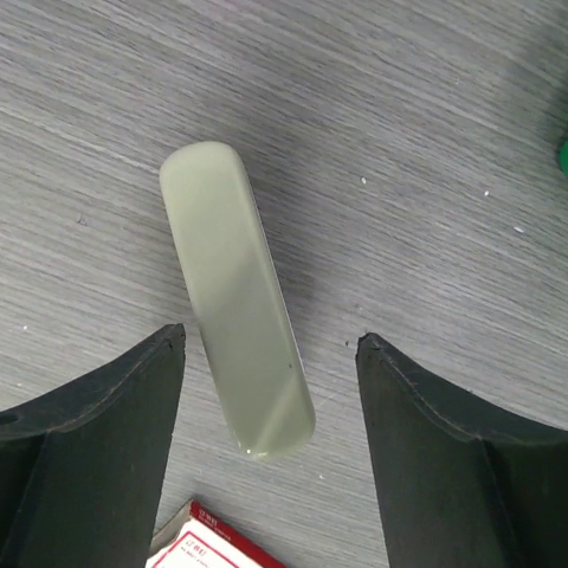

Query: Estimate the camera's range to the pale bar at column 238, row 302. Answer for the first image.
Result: roughly 145 millimetres
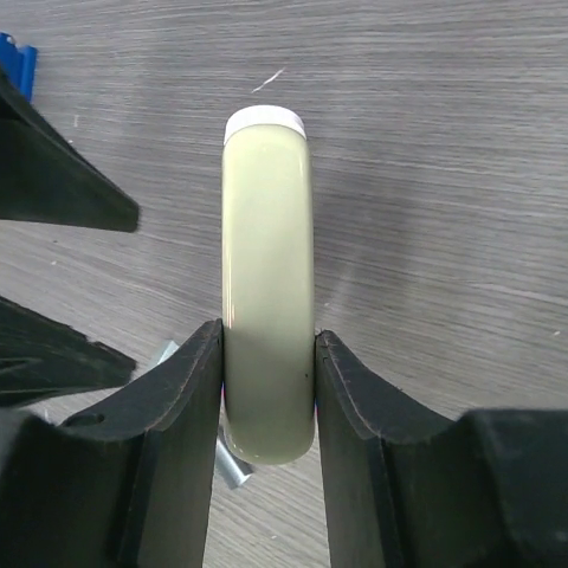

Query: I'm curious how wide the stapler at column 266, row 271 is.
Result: roughly 27 millimetres
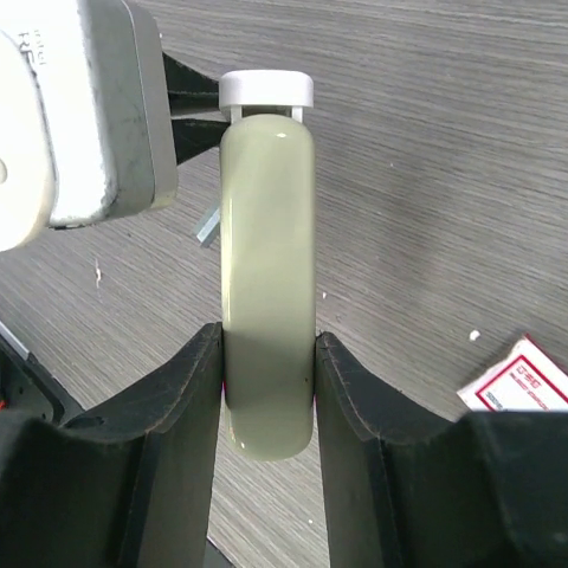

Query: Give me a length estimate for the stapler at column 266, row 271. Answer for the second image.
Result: roughly 109 millimetres
